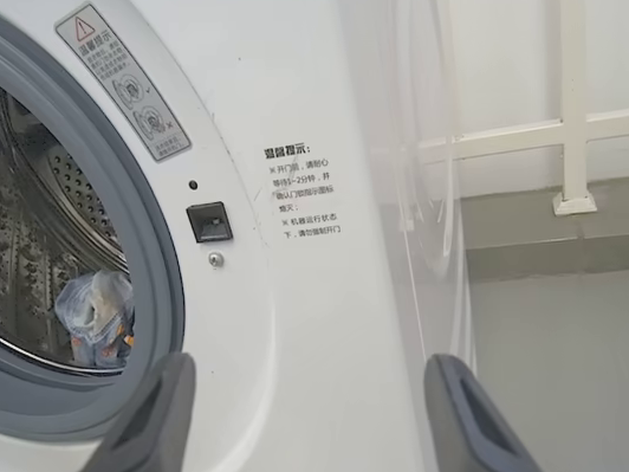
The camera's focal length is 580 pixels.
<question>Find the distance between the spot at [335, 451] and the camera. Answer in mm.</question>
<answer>It's 342 mm away.</answer>
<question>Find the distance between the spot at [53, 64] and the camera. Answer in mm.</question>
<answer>It's 300 mm away.</answer>
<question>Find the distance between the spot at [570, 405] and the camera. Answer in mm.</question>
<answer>It's 732 mm away.</answer>
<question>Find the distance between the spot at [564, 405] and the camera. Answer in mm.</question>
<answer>It's 734 mm away.</answer>
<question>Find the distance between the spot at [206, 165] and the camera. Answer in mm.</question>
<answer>It's 301 mm away.</answer>
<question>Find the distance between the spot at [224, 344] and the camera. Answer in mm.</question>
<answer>It's 352 mm away.</answer>
